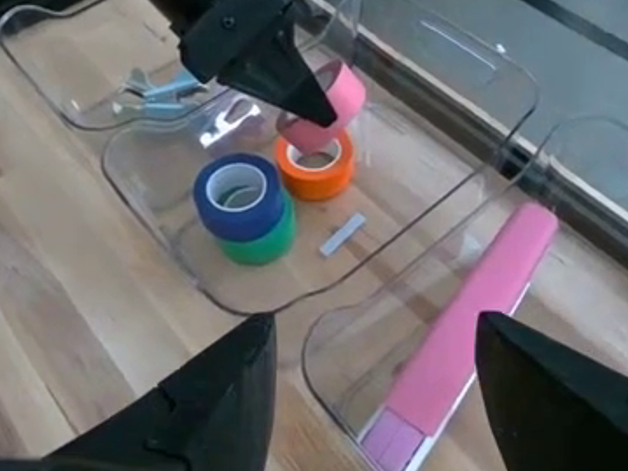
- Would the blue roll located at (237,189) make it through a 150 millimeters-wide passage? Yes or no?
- Yes
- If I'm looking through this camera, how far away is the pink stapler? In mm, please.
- 307 millimeters
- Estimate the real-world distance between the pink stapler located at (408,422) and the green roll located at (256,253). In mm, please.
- 168 millimeters
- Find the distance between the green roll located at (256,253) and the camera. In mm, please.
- 414 millimeters
